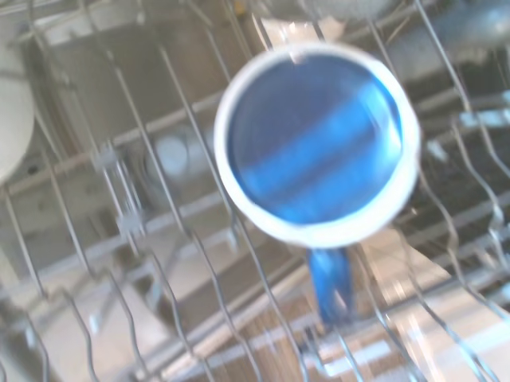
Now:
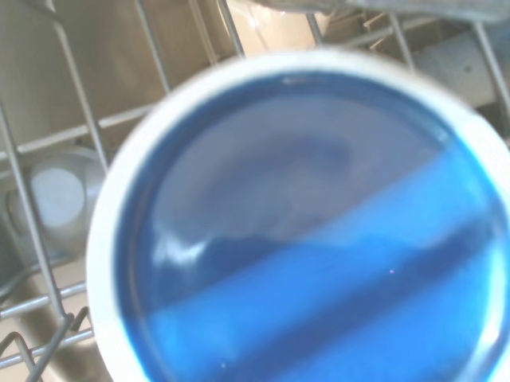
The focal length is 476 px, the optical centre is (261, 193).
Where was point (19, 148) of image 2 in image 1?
[147, 126]
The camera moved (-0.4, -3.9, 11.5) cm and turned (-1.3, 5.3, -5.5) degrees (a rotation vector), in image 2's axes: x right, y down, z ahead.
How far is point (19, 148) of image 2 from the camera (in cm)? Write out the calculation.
Same point in image 1: (147, 126)
Lens distortion: small
Without the rotation = (147, 126) rotated by (1.3, -5.3, 5.5) degrees = (107, 100)
Shift in x = 107 - 19 = 88 px
Pixels from centre = 107 - 261 = -154 px
Depth = (focal length · move right - pixels from centre · move ahead) / shift = (476 · (-0.4) - (-154) · 11.5) / 88 = (-190.4 - (-1771)) / 88 = 1580.6 / 88 = 18.0 cm
